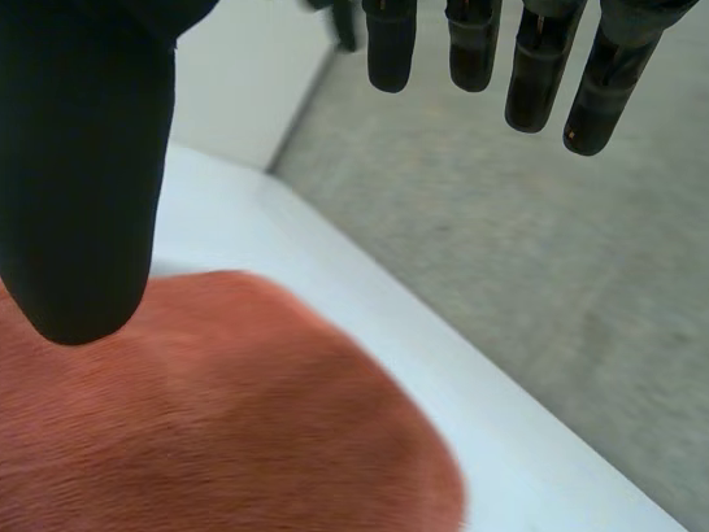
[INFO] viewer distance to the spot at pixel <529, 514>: 0.400 m
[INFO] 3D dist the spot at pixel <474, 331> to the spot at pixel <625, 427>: 0.204 m
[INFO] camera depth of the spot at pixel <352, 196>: 0.812 m
